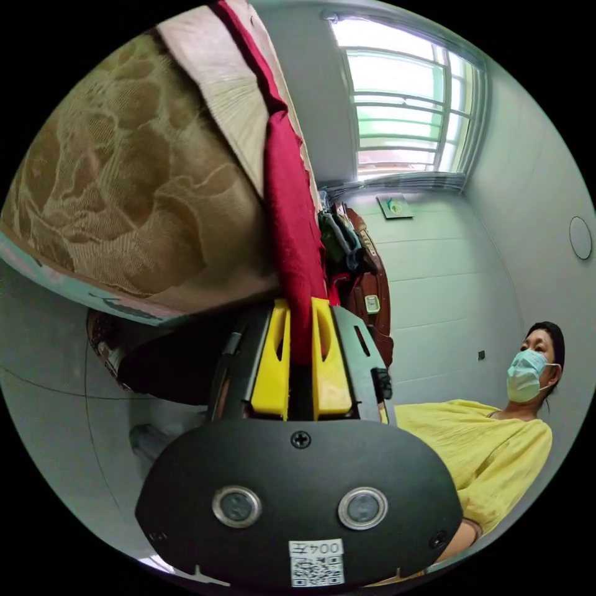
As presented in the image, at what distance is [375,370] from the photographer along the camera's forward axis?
7.6cm

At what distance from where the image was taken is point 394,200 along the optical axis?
6.856 feet

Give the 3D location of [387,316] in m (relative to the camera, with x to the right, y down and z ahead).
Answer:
(0.823, 0.107, 1.569)

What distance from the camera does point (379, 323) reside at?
1.548 meters

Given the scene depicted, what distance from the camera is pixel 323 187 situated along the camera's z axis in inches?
82.65

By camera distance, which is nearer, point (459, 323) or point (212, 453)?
point (212, 453)

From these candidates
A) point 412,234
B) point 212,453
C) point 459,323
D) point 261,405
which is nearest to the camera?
point 212,453

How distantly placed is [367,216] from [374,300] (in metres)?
1.305

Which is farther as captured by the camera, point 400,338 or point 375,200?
point 375,200

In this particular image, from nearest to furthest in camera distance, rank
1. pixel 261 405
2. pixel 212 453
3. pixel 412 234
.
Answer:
pixel 212 453 < pixel 261 405 < pixel 412 234

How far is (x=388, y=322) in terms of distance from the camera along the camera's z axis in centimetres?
155.4

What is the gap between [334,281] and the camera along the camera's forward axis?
1.260 meters

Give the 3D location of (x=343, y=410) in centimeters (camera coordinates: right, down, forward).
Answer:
(1.7, 4.2, 6.2)

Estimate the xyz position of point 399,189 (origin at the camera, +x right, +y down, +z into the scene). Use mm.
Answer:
(1476, -1745, 2076)

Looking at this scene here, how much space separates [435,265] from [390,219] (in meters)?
0.855

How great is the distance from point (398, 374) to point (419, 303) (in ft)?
2.429

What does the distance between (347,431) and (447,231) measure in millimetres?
2736

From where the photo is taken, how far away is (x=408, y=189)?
205.0 centimetres

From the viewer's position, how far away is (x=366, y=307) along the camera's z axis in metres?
1.590

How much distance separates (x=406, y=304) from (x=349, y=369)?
1866 millimetres

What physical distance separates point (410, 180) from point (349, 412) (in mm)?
3096

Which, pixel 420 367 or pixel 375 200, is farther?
pixel 375 200

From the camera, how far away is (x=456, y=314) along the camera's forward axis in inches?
55.55
